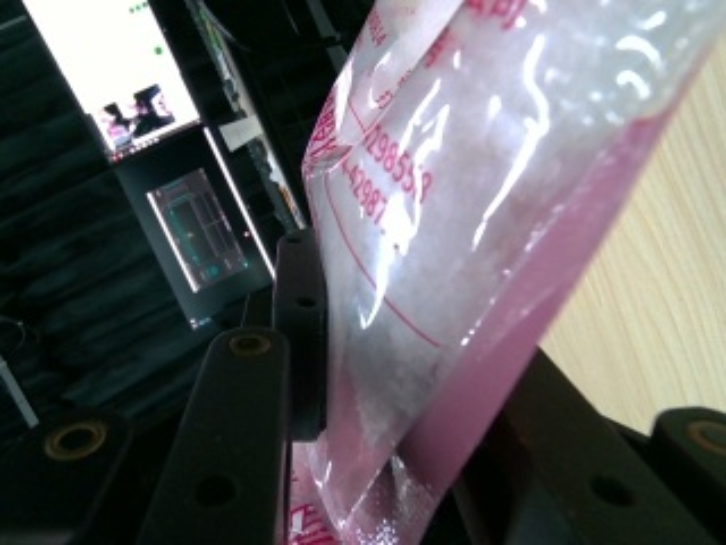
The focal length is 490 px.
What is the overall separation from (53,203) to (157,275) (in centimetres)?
58.1

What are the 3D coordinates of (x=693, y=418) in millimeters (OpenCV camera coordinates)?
(43, 19, 68)

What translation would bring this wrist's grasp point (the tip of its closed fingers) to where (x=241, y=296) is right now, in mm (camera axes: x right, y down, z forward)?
(-472, 90, 1763)

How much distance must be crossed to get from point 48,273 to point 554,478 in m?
2.635

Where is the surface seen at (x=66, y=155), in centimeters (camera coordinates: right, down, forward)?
(-135.9, -53.8, 213.5)

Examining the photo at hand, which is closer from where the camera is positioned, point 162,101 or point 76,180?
point 162,101

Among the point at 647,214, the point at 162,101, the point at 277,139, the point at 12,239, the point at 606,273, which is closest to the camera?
the point at 647,214

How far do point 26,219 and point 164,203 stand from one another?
0.920 m

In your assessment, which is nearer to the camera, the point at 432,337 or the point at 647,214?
the point at 432,337

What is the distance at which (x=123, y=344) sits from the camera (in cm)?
231.9

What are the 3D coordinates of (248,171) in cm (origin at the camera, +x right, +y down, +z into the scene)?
(-42.0, -36.8, 176.6)

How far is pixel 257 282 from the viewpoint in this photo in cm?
186.7

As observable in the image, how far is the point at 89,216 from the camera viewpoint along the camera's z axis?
219.2 centimetres

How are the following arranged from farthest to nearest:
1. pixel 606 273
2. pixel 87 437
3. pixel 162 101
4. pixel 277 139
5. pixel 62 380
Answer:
pixel 62 380, pixel 162 101, pixel 277 139, pixel 606 273, pixel 87 437

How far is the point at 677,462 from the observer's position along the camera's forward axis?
2.46 inches

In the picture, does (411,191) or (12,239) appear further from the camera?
(12,239)

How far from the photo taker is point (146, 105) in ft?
5.436

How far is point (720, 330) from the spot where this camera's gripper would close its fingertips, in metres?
0.280

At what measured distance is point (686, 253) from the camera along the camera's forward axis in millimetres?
297

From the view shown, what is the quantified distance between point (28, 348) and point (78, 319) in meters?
0.285

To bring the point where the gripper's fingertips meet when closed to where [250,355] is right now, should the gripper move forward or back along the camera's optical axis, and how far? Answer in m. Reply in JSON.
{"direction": "back", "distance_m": 0.038}

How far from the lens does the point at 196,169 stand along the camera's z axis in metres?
1.746

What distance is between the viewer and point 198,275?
1.841 m

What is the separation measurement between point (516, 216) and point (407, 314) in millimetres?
22

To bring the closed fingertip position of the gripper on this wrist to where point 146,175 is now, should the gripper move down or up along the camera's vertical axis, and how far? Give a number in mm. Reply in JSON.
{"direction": "up", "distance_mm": 356}

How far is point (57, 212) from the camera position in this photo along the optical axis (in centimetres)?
216.8
